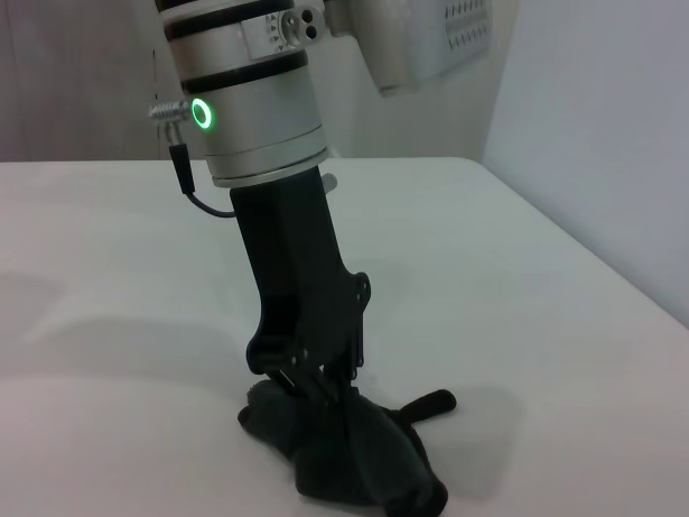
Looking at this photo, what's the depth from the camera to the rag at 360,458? 33.7 centimetres.
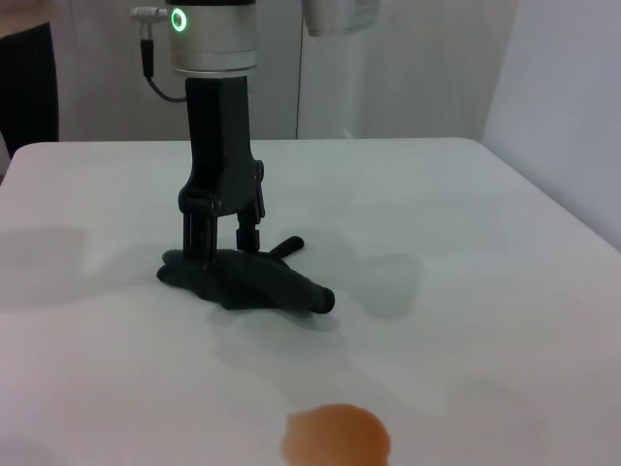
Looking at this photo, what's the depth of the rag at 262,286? 43.9 centimetres.
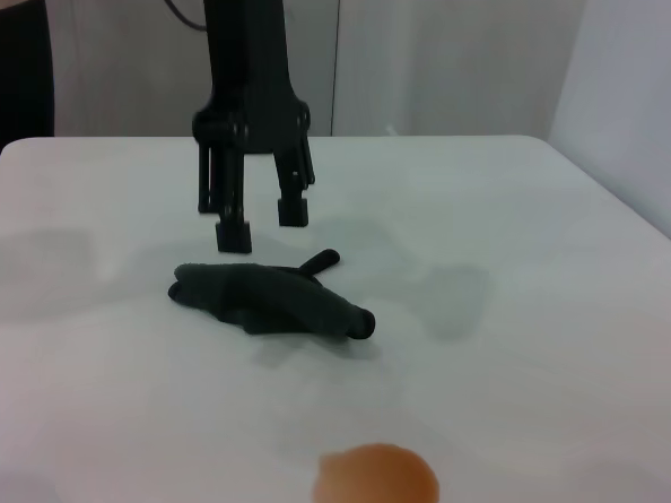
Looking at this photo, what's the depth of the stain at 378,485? 35.4 centimetres.
